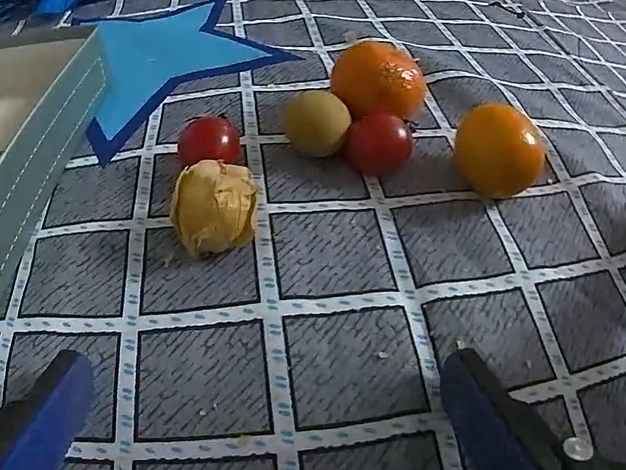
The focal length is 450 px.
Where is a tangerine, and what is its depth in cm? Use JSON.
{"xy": [372, 75], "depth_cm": 16.2}
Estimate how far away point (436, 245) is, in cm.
14.3
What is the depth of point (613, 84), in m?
0.215
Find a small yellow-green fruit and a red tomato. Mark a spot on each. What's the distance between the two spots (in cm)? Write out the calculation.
Small yellow-green fruit: pixel (314, 118), depth ≈ 15.8 cm
Red tomato: pixel (209, 138), depth ≈ 15.4 cm
Gap across the image ≈ 3.8 cm
Depth gap = 15.8 - 15.4 = 0.4 cm
Straight-line distance = sqrt(gap across the image^2 + depth gap^2) = sqrt(3.8^2 + 0.4^2) = 3.8 cm
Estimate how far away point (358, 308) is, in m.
0.129
